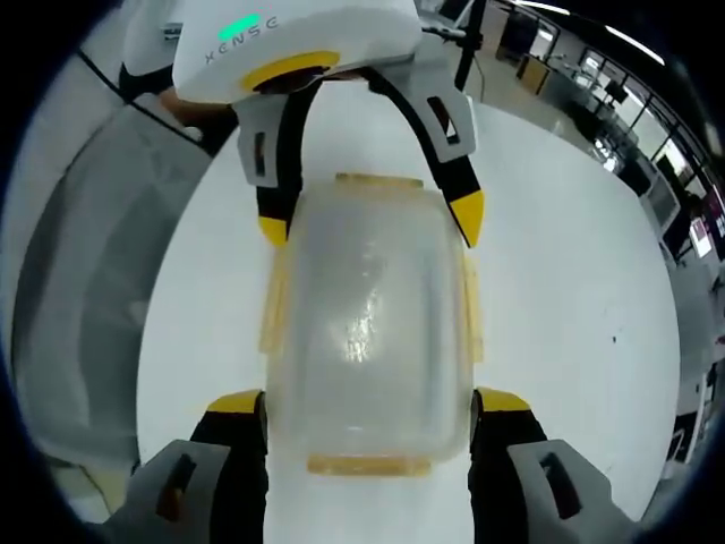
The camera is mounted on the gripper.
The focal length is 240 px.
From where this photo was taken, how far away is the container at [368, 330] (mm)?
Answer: 158 mm
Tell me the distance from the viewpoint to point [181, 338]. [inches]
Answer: 6.9 in
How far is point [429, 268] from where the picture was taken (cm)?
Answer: 16.9 cm
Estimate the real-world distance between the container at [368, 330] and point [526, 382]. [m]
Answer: 0.166 m
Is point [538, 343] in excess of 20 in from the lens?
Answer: No
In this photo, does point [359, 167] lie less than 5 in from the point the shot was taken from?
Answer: No
